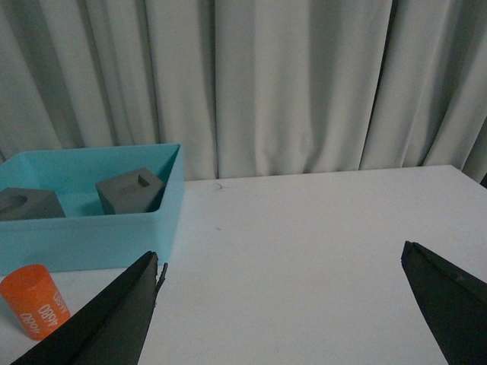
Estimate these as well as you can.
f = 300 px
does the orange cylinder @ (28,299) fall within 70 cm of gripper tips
Yes.
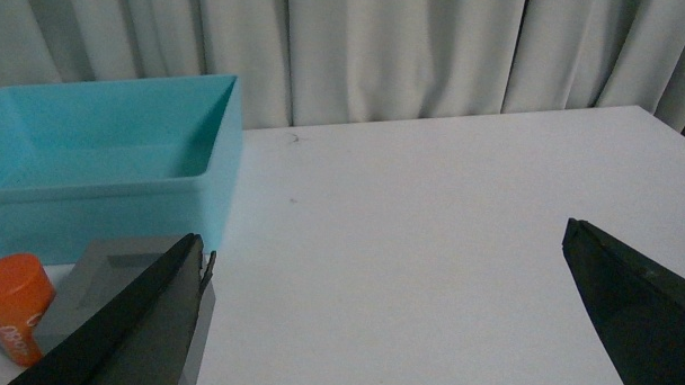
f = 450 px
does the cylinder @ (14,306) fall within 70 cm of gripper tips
Yes.
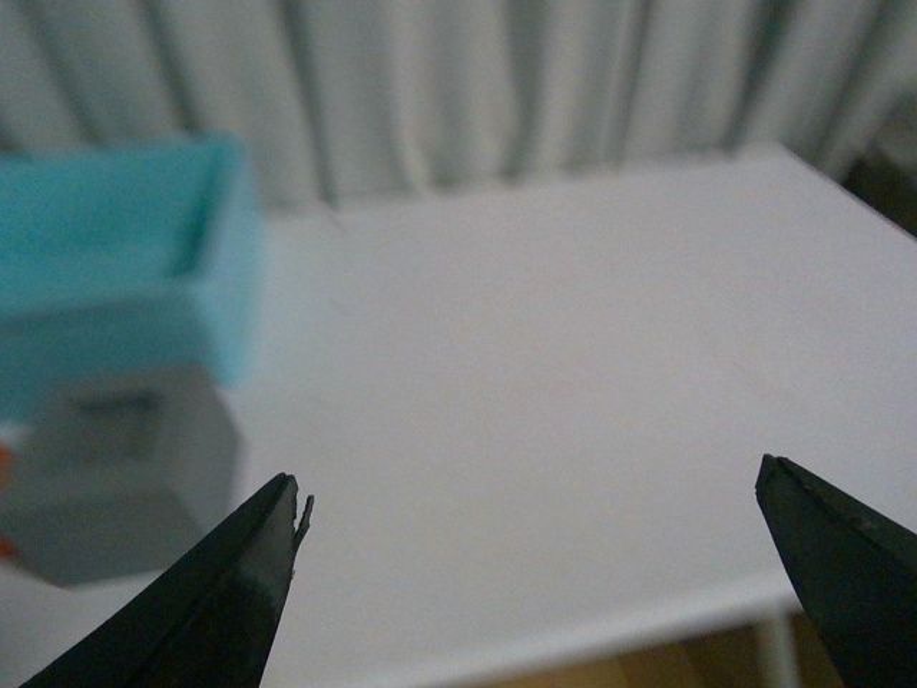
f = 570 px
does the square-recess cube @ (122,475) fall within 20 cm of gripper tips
No.
